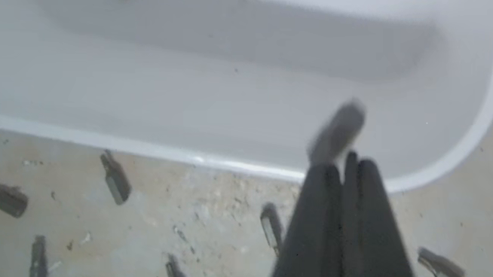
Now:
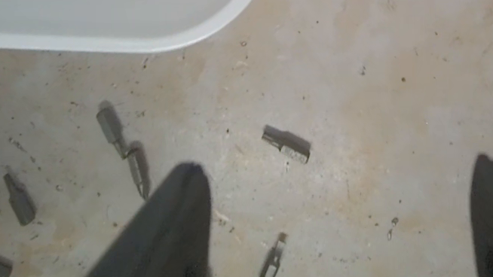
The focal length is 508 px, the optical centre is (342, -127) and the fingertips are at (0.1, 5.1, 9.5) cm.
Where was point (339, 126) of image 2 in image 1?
out of view
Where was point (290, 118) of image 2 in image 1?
[447, 243]
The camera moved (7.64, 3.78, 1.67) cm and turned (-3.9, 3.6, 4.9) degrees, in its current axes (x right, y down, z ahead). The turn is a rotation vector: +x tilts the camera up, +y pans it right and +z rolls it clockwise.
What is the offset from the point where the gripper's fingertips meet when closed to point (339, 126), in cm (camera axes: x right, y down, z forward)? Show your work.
In image 1: out of view, so can't triangulate
Depth by eye ≈ 25.3 cm
Right of the camera ≈ -0.2 cm
Down from the camera ≈ 11.8 cm
Offset = (right, down, depth) − fingertips = (-0.2, 11.8, 25.3) − (0.1, 5.1, 9.5) = (-0.3, 6.7, 15.8) cm
Would the fingertips close on that exact spot? no
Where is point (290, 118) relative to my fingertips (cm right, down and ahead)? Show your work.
In image 1: (447, 243)
Lens distortion: small
Corrected for the turn = (447, 243) rotated by (3.9, -3.6, -4.9) degrees = (438, 180)
Shift in x = 438 − 290 = 148 px
Pixels from centre = 438 − 342 = 96 px
Depth = (focal length × move right − pixels from centre × move ahead) / shift = (508 × 7.64 − 96 × 1.67) / 148 = (3881.12 − 160.32) / 148 = 3720.8 / 148 = 25.1 cm
Right of the camera ≈ -2.6 cm
Down from the camera ≈ 11.3 cm
Offset = (right, down, depth) − fingertips = (-2.6, 11.3, 25.1) − (0.1, 5.1, 9.5) = (-2.7, 6.2, 15.6) cm
Would the fingertips close on that exact spot? no
